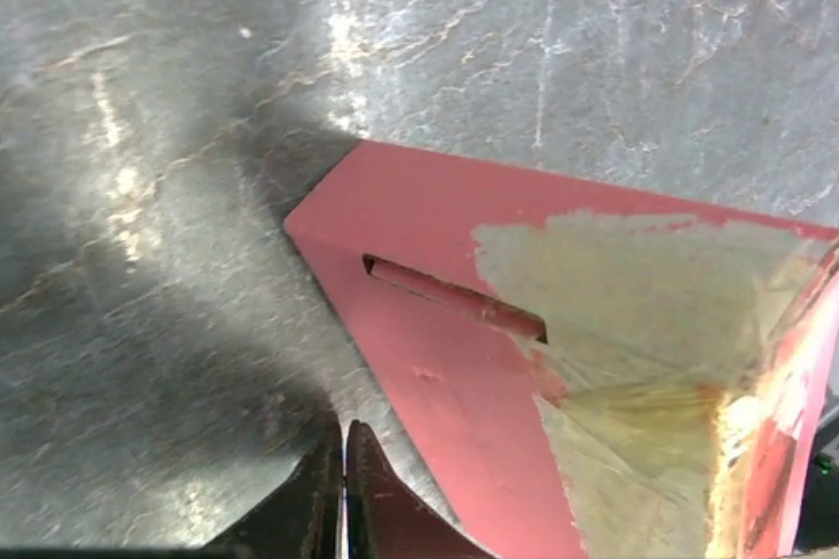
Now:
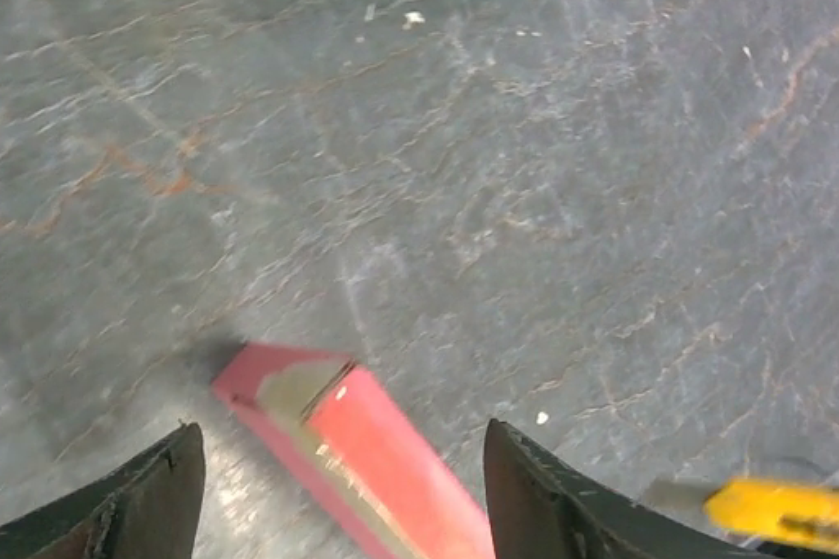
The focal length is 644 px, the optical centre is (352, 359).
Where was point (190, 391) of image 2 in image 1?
[247, 227]
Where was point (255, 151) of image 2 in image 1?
out of view
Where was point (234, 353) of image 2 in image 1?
[337, 158]
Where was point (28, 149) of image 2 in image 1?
out of view
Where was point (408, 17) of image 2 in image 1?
out of view
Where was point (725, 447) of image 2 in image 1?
hidden
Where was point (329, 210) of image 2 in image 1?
out of view
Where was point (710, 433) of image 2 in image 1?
hidden
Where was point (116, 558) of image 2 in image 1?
on the gripper
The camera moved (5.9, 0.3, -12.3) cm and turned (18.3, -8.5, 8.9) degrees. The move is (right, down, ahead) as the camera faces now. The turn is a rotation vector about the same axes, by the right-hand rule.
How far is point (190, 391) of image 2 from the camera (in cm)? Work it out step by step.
Same point in image 1: (247, 227)
Lens distortion: small
Without the rotation = (247, 227) rotated by (-18.3, 8.5, -8.9) degrees = (342, 445)
Parallax in x = 342 - 190 = 152 px
Pixels from centre = 342 - 352 = -10 px
Depth = (focal length · move right - pixels from centre · move ahead) / parallax = (644 · 5.9 - (-10) · (-12.3)) / 152 = (3799.6 - 123) / 152 = 3676.6 / 152 = 24.2 cm
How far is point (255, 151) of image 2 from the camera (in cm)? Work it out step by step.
Same point in image 1: out of view, so can't triangulate
Depth by eye ≈ 24.9 cm
